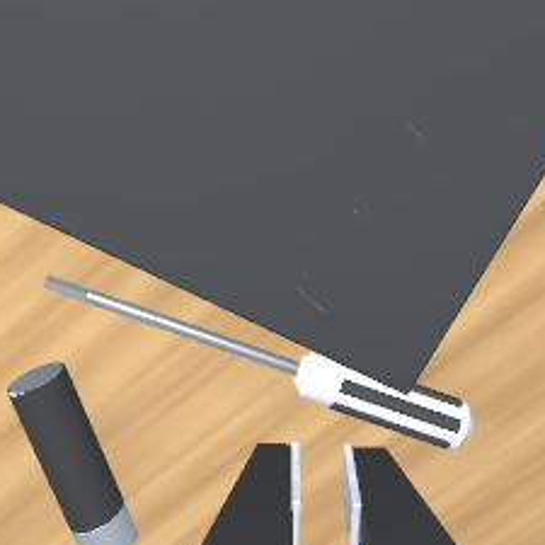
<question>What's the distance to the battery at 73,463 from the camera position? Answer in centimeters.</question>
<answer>Roughly 17.4 cm</answer>
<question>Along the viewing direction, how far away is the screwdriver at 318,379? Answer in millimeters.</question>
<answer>Roughly 169 mm</answer>
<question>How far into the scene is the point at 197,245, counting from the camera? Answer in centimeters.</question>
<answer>Roughly 13.7 cm</answer>
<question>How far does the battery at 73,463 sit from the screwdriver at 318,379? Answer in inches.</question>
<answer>Roughly 2.4 in</answer>
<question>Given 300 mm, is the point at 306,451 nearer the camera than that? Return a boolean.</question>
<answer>True</answer>
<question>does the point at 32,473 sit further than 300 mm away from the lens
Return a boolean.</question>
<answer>False</answer>
